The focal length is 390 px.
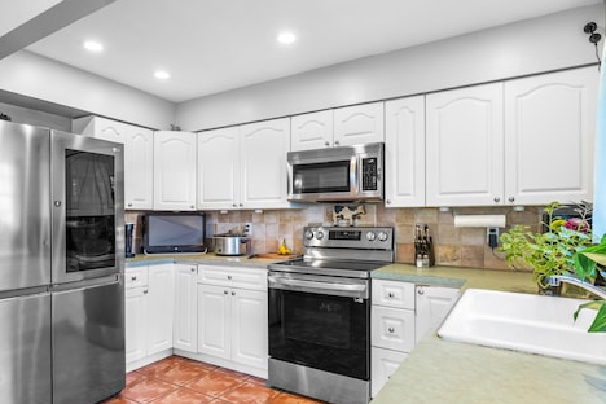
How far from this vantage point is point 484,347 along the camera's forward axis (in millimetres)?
1152

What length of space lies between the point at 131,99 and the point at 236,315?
2.15m

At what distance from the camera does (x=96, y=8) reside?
1.54m

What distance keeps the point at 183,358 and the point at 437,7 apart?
3.32m

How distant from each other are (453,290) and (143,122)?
2.94 metres

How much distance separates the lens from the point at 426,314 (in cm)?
246

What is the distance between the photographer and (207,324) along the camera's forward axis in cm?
325

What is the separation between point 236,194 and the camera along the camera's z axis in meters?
3.57

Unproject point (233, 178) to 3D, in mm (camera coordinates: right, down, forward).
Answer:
(-655, -222, 3586)

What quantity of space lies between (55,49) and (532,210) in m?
3.42

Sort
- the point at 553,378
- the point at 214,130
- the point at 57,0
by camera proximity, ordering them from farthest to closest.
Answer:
the point at 214,130
the point at 57,0
the point at 553,378

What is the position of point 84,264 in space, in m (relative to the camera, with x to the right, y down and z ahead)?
(-1.44, 0.41, 2.45)

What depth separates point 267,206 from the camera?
3.41 metres

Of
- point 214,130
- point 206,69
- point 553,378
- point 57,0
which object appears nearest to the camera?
point 553,378

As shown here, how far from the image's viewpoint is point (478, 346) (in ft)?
3.81

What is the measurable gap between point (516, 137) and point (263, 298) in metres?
2.02

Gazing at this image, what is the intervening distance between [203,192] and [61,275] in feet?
5.34

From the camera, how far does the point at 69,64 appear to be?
9.38 feet

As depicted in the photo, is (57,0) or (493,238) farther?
(493,238)

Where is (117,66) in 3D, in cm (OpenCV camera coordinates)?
(-146, -106, 294)

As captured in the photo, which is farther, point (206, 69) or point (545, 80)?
point (206, 69)

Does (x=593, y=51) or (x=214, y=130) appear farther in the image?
(x=214, y=130)

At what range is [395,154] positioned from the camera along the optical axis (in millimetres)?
2894
